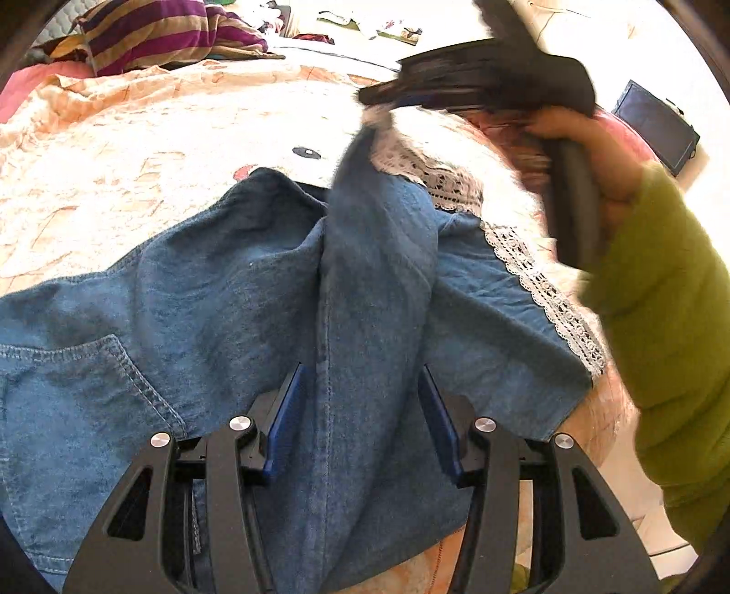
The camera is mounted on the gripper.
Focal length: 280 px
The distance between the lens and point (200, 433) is 3.5 inches.
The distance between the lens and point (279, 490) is 3.5 inches.
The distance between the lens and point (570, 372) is 6.6 inches.
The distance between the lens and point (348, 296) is 5.4 inches.
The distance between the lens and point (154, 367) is 3.7 inches.
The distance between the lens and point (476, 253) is 9.4 inches.
